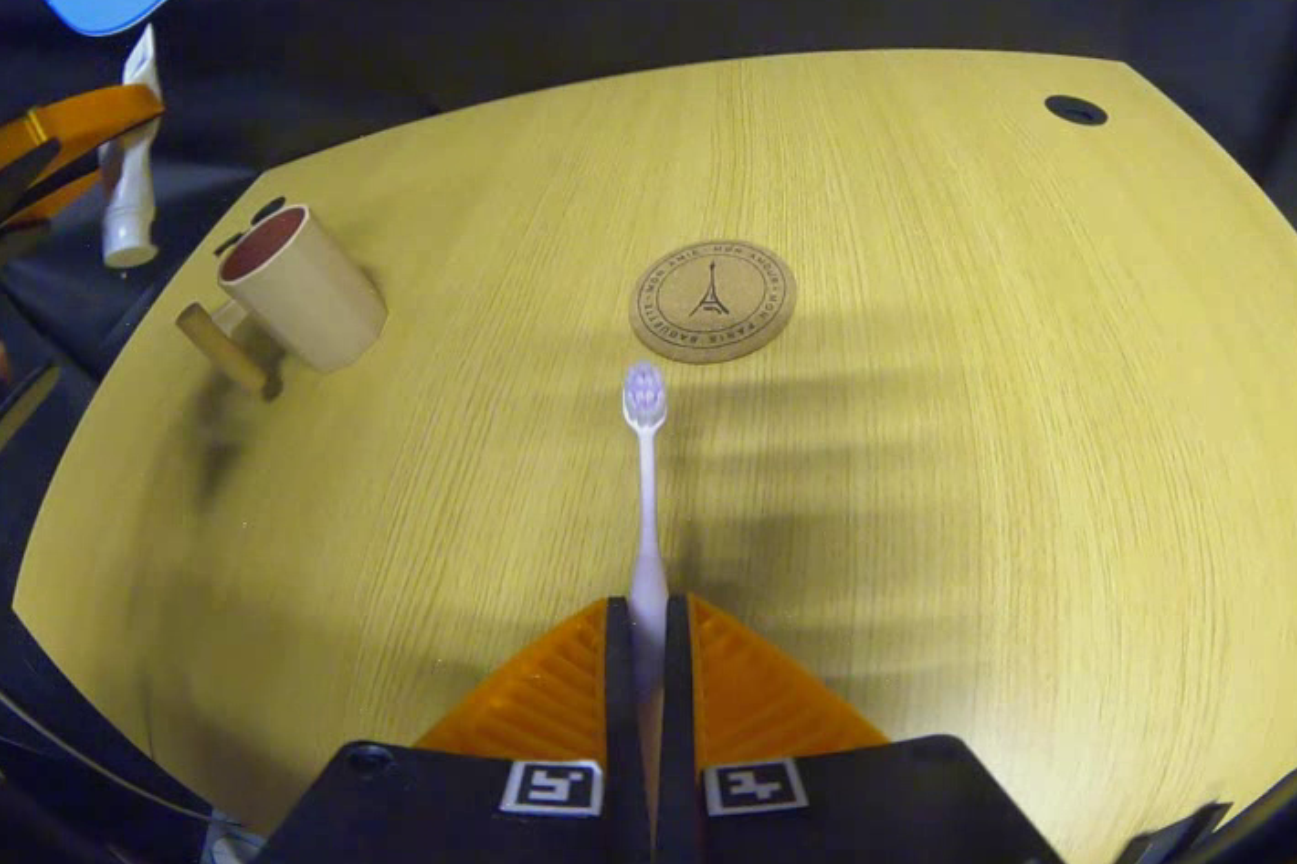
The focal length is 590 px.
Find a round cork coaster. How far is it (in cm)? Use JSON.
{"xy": [715, 295], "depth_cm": 32.4}
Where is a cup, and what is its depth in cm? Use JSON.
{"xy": [293, 280], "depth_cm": 31.8}
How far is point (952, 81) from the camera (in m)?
0.411
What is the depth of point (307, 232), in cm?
31.8
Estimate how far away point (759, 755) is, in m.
0.073
